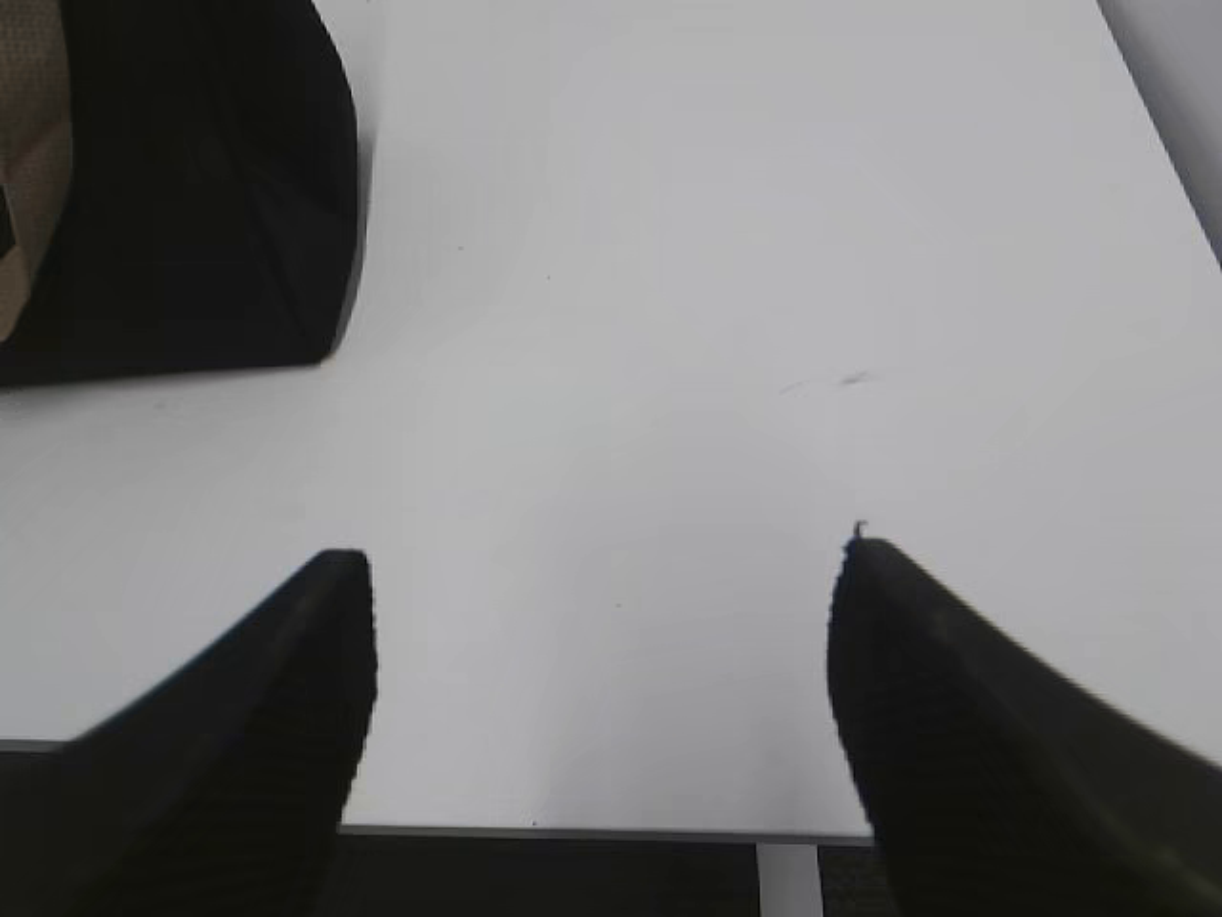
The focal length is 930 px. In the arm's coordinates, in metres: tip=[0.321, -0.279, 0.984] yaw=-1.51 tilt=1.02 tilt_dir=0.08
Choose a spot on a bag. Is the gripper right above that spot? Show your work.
Bag: at (201, 253)
Spot straight below the gripper: (609, 879)
Offset right in the picture ~ -0.154 m
Offset up in the picture ~ 0.213 m
Picture right, in the arm's axes = (cos(yaw), sin(yaw)) = (cos(-1.51), sin(-1.51)) = (0.061, -0.998)
Picture up, in the arm's axes = (-sin(yaw), cos(yaw)) = (0.998, 0.061)
Move = offset right * picture right + offset up * picture up = -0.154 * (0.061, -0.998) + 0.213 * (0.998, 0.061) = (0.203, 0.167) m
New position = tip + move = (0.321, -0.279) + (0.203, 0.167) = (0.524, -0.112) m
Distance to move = sqrt(0.203**2 + 0.167**2) = 0.263 m
Lined up (within 0.02 m)? 0.263 >= 0.02, so no
